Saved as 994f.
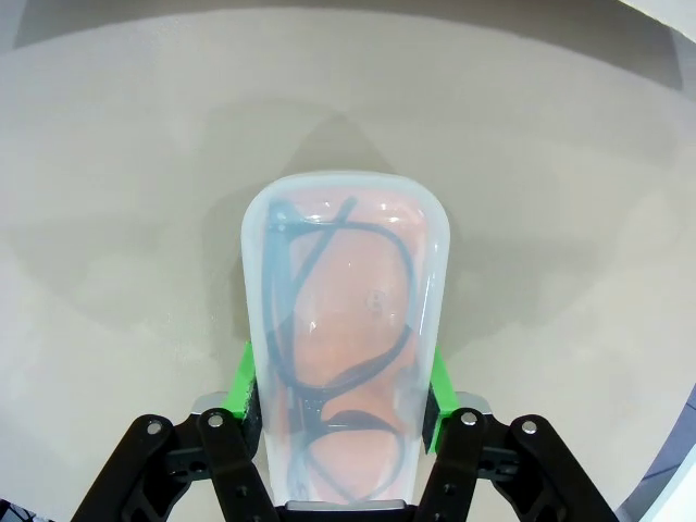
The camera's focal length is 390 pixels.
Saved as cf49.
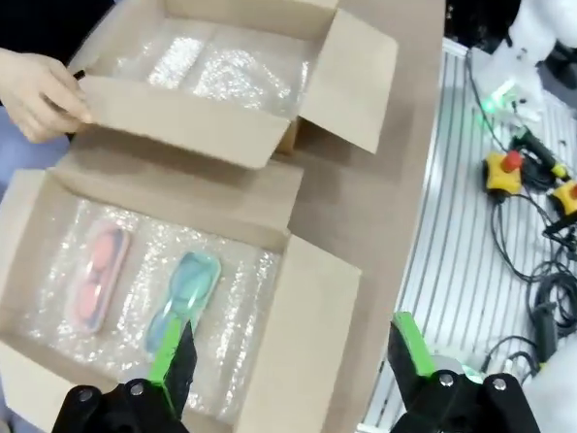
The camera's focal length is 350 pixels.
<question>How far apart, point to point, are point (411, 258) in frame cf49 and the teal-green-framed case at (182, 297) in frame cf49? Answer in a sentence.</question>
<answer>The distance from point (411, 258) in frame cf49 to the teal-green-framed case at (182, 297) in frame cf49 is 43.2 centimeters.</answer>
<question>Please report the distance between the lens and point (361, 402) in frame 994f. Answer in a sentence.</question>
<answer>The depth at point (361, 402) in frame 994f is 11.8 centimeters.</answer>
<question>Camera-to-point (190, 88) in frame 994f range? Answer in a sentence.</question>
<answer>The photo places point (190, 88) in frame 994f at a depth of 11.7 centimeters.</answer>
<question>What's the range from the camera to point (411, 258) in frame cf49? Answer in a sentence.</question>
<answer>In camera coordinates, point (411, 258) in frame cf49 has a depth of 64.7 centimeters.</answer>
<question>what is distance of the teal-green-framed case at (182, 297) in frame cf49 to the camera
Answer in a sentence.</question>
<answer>Relative to the camera, the teal-green-framed case at (182, 297) in frame cf49 sits at a depth of 43.1 centimeters.</answer>
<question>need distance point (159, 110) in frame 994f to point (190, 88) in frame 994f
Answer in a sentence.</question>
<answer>Measured in 3D, the distance from point (159, 110) in frame 994f to point (190, 88) in frame 994f is 1.4 centimeters.</answer>
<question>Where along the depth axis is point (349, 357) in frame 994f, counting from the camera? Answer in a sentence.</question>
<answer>Measured from the camera, point (349, 357) in frame 994f is 11.5 centimeters away.</answer>
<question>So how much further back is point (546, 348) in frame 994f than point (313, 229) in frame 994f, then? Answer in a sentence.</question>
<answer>Point (546, 348) in frame 994f is more remote from the camera than point (313, 229) in frame 994f by 5.2 centimeters.</answer>
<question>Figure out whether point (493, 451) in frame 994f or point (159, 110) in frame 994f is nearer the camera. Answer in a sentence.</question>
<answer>Of point (159, 110) in frame 994f and point (493, 451) in frame 994f, the camera is closer to point (493, 451) in frame 994f.</answer>
